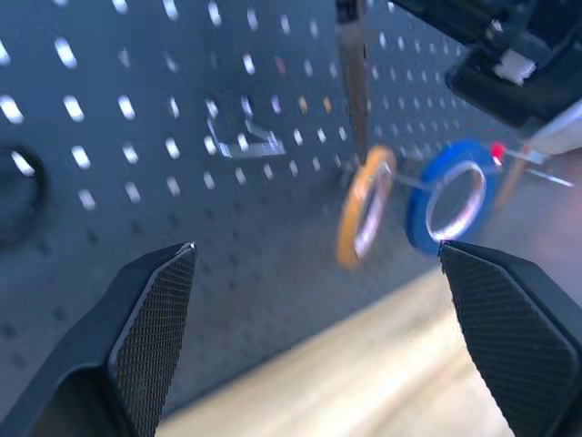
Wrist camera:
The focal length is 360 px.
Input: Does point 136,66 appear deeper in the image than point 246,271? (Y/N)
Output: N
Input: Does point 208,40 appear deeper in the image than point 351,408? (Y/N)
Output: N
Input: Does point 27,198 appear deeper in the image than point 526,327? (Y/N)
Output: Y
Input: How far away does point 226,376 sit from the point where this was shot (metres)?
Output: 0.349
